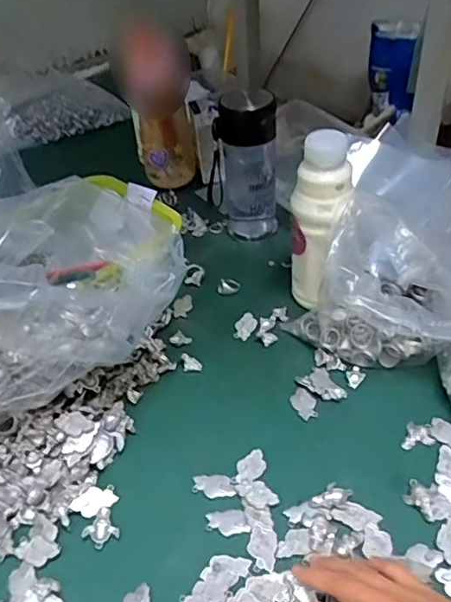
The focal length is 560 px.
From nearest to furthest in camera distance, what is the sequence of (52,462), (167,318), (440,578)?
(440,578)
(52,462)
(167,318)

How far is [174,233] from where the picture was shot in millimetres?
536

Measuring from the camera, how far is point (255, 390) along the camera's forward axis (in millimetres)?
561

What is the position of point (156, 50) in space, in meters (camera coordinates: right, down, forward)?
(-0.090, -0.329, 0.748)

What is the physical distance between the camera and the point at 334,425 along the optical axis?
517mm

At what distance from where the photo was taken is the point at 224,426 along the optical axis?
0.532 m

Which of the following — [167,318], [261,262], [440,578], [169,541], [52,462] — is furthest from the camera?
[261,262]

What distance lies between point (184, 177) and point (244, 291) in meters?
0.265

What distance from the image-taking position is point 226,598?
0.401m

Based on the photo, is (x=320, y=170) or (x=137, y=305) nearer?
(x=137, y=305)

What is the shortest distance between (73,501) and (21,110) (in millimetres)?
849

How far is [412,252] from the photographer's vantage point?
56.5 cm

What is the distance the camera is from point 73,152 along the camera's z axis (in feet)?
3.293

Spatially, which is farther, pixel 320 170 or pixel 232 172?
pixel 232 172

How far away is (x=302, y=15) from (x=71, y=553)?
8.071ft

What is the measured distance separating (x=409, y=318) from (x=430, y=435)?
108 millimetres

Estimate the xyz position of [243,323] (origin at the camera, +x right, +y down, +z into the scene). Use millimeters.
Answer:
(20, 26, 629)

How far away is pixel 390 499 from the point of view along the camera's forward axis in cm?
45.7

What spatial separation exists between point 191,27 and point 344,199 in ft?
6.919

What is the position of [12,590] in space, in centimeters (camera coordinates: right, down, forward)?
(-16.5, 22.4, 42.0)

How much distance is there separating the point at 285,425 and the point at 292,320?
0.455 feet

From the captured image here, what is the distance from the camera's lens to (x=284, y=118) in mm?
896

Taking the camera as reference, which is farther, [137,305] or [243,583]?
[137,305]
